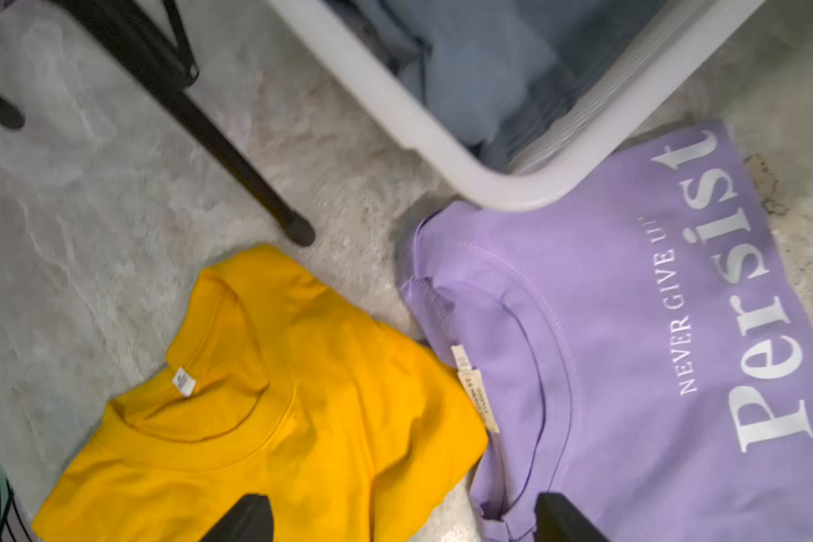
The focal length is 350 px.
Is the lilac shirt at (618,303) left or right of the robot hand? Right
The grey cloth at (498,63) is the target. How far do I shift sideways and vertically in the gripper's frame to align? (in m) Right 0.051m; up 0.115m
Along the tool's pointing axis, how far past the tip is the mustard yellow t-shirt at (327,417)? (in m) Approximately 0.108m
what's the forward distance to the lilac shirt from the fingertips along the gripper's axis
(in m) Approximately 0.153m
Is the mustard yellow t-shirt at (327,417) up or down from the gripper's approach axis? Down
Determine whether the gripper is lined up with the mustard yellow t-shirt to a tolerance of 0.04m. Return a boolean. False
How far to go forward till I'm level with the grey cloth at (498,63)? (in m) Approximately 0.159m
